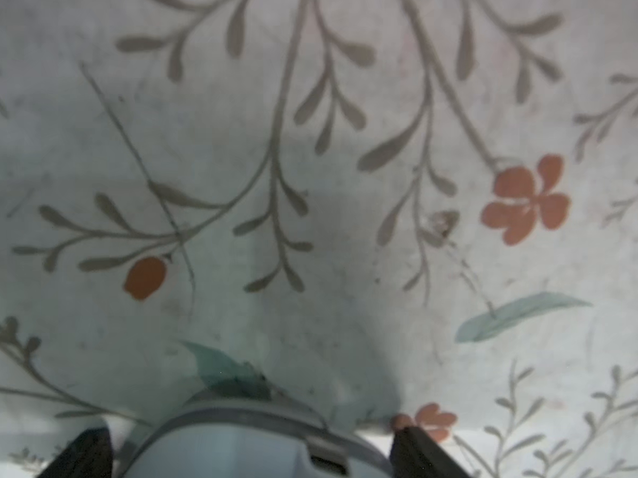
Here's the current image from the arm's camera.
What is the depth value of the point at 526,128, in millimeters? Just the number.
74
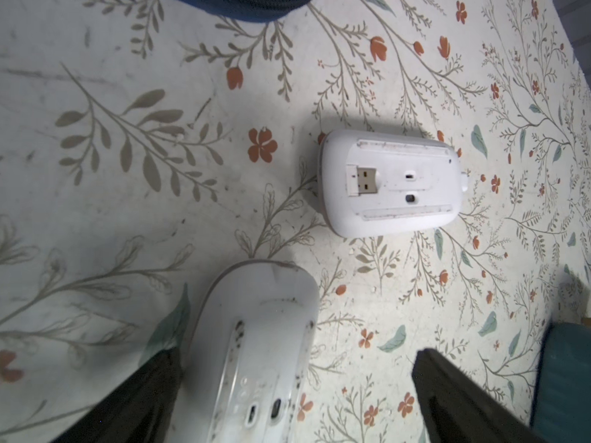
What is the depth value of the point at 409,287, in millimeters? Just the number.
181
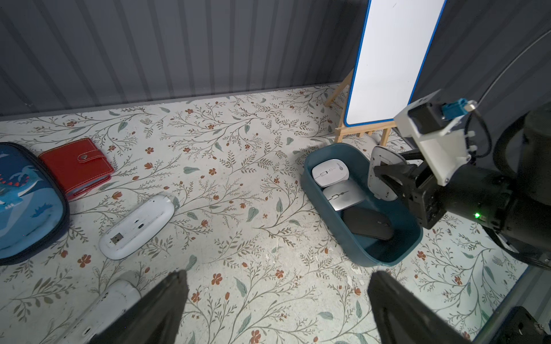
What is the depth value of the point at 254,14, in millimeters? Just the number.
483
